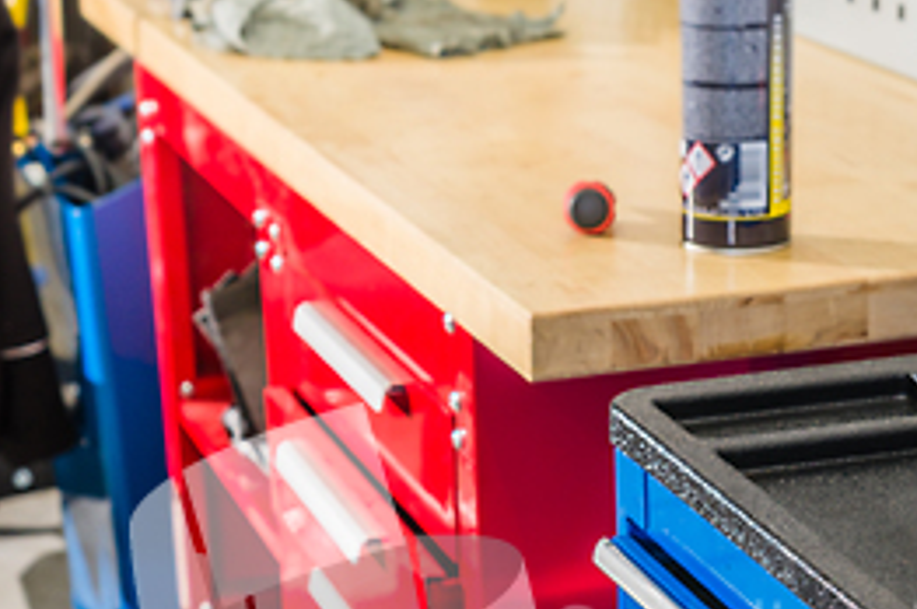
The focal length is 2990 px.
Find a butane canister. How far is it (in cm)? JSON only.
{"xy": [736, 64], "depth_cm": 171.2}
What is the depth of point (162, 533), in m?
2.919
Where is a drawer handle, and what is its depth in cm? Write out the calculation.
Pixel: (323, 502)
Edge pixels: (278, 446), (365, 551)
Size in pixels = √((365 − 278)² + (551 − 446)²) = 136 px
Real size ≈ 10.0 cm
Depth = focal length × real size / size in pixels = 2990 × 10.0 / 136 = 219.9 cm
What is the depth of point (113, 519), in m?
2.934
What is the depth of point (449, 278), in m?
1.776
